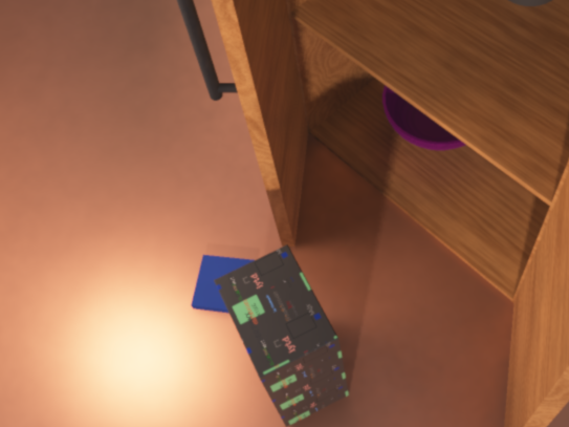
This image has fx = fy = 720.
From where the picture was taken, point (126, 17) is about 968 mm away.
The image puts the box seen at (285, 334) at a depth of 552 mm.
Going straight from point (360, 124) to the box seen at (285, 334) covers 351 mm.
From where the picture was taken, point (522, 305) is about 644 mm away.
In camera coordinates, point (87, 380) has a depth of 729 mm.
